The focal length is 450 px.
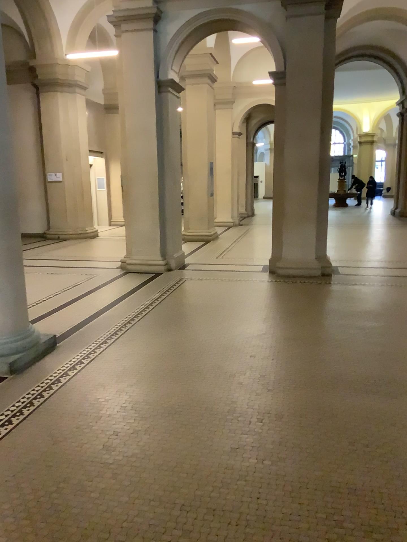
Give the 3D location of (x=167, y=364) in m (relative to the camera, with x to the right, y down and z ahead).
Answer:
(-0.30, 0.84, 3.81)

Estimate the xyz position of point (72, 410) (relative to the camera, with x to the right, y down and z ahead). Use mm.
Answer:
(-890, 994, 3062)

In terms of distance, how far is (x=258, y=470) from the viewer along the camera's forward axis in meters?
2.41

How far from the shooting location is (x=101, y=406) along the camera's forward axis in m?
3.11

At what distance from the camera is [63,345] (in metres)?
4.24

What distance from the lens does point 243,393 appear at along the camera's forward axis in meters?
3.28

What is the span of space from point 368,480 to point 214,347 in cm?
203

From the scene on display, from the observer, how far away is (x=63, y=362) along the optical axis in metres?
3.87

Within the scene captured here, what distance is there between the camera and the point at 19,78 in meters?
4.14

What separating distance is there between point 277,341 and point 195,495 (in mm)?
2252

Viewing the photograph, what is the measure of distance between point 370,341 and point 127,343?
2314 mm

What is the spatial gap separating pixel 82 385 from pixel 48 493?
122 centimetres

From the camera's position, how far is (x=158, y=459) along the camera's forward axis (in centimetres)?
251

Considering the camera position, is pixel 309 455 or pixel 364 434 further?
pixel 364 434

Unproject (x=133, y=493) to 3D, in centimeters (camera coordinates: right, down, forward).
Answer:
(-34, 114, 224)

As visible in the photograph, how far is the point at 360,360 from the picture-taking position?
12.6 feet

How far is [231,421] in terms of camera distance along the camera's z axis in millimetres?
2900

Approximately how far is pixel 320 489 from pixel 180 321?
9.09ft

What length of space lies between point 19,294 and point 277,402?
237cm
